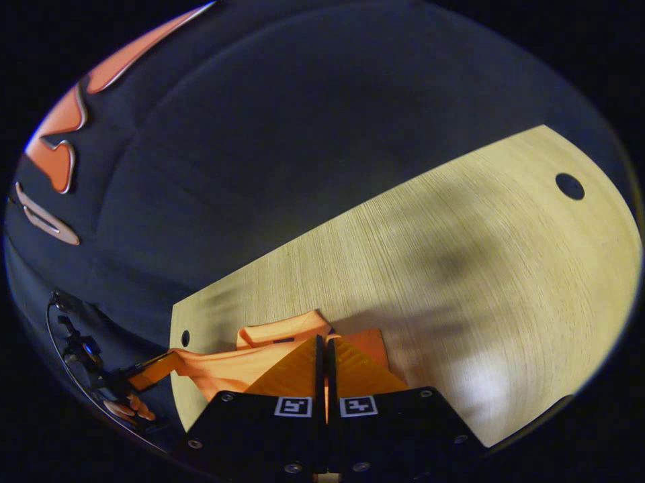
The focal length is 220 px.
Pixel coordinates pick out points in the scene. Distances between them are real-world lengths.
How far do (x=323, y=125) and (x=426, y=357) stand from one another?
0.909 ft

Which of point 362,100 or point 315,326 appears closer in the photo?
point 362,100

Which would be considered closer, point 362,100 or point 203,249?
point 362,100

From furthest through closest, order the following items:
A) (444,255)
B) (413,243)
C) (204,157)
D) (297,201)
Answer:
(297,201) → (413,243) → (444,255) → (204,157)

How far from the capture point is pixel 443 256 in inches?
8.46

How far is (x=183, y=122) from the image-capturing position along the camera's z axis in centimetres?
14.0

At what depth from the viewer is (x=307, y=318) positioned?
0.265 metres

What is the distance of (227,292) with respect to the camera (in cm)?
39.2

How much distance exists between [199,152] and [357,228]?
0.231 meters

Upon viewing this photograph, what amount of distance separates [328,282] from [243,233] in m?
0.155

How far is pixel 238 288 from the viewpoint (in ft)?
1.242

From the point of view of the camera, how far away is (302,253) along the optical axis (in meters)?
0.339

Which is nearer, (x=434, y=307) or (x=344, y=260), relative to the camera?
(x=434, y=307)

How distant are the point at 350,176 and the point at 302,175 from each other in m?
0.061

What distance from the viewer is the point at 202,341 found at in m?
0.351

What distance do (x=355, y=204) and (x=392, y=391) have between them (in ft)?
0.915

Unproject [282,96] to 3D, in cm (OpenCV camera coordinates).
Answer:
(-3.4, -14.5, 14.7)

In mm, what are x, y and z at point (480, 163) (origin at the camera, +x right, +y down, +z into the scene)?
(233, -133, 237)

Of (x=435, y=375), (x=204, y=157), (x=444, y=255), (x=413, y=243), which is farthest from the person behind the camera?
(x=413, y=243)

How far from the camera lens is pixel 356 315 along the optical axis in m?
0.234

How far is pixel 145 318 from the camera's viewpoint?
1.486 ft

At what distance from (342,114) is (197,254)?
34.0cm

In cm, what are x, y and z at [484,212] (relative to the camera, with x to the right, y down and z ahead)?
(19.6, -4.2, 20.6)
